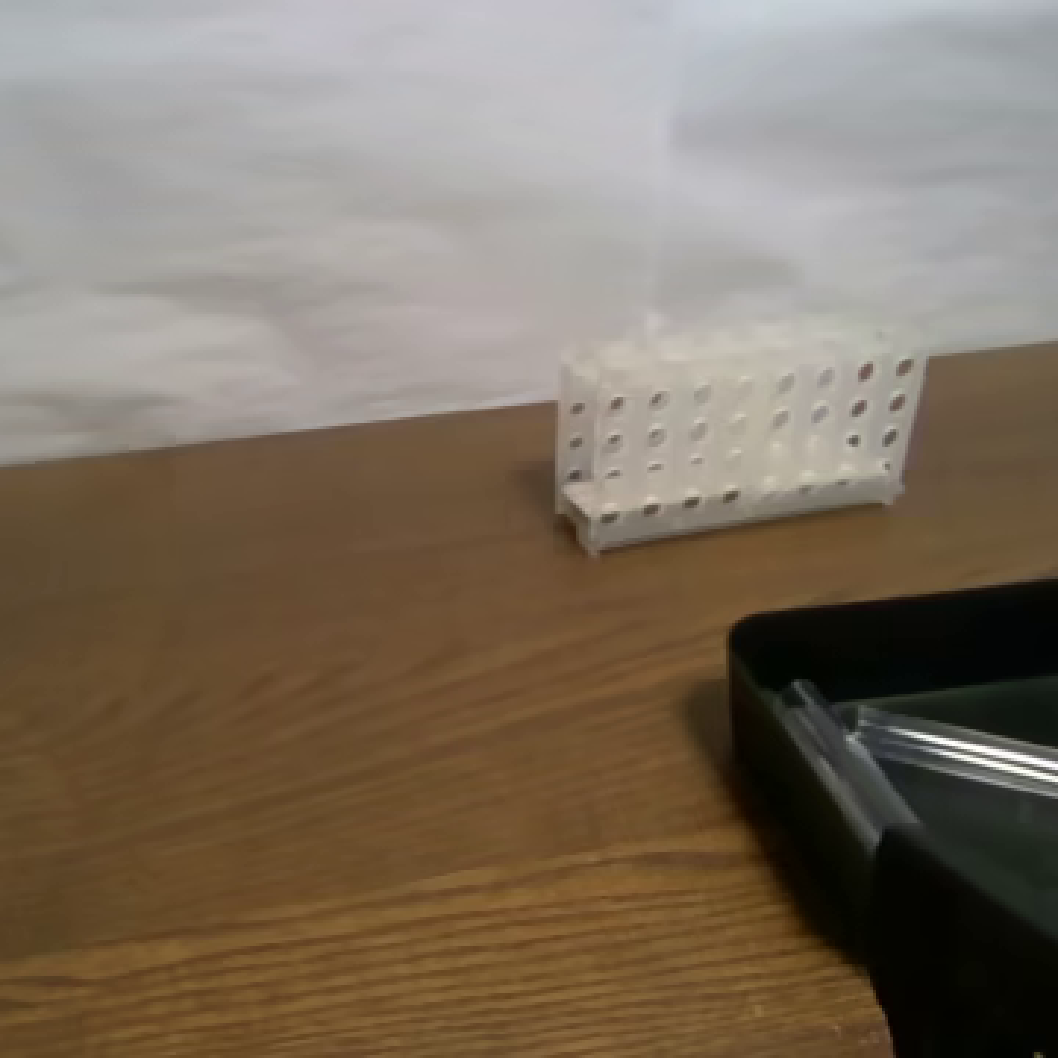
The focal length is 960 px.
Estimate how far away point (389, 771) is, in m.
0.357
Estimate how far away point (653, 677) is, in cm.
39.5
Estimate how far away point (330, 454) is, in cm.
60.5
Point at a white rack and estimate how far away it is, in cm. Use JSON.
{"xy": [742, 424], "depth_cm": 47.1}
